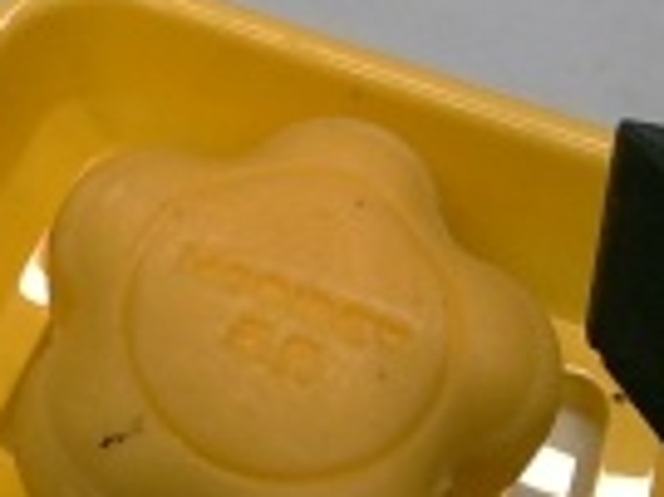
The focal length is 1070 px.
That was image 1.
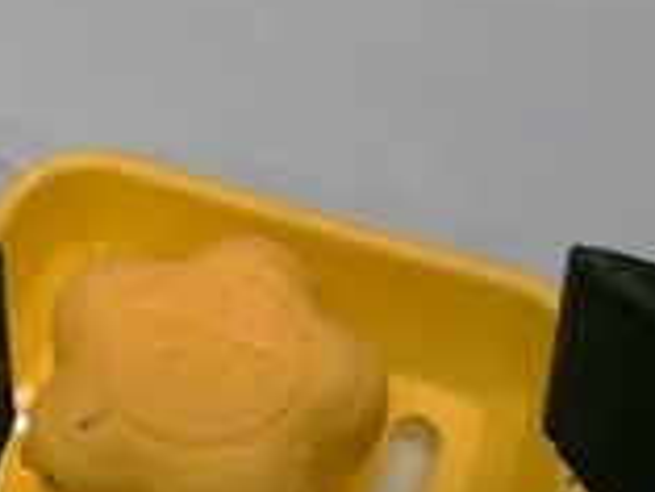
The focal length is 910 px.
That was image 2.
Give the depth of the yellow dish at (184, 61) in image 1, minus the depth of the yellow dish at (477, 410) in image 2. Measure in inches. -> -1.5 inches
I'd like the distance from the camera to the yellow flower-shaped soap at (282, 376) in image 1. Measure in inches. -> roughly 4.7 inches
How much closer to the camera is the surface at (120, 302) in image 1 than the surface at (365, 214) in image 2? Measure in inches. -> 4.7 inches
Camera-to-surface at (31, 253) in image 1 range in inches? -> roughly 6.3 inches
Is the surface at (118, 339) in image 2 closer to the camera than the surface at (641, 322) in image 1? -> no
